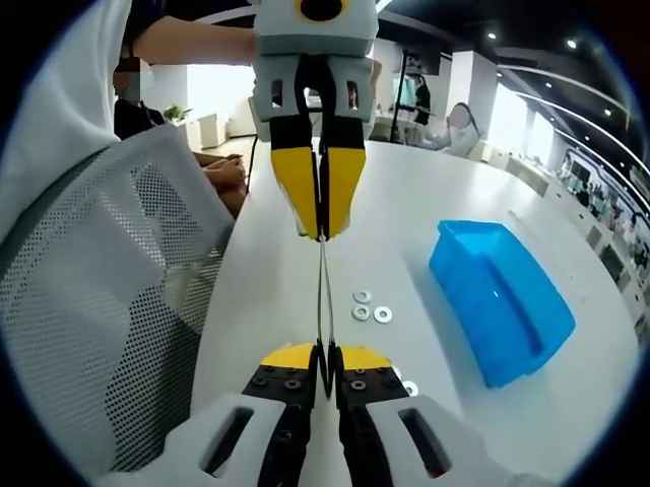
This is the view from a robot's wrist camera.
Query: I want to know how far the surface at column 176, row 386 is from the camera. Roughly is fine.
Result: 112 mm
Query: Work out how far the surface at column 237, row 128 is from the surface at column 396, row 176. Roughly is fine.
Result: 4422 mm
Query: For this image, is the surface at column 228, row 90 less than 7500 mm away from the camera? (yes/no)
Result: yes
Query: What's the distance from my viewpoint to the surface at column 433, row 95? Roughly is fine.
Result: 3044 mm
Query: Could you estimate how far the surface at column 419, row 346 is from the camera? Roughly is fine.
Result: 147 mm
Query: Range to the surface at column 396, row 176? Roughly is fine.
Result: 426 mm
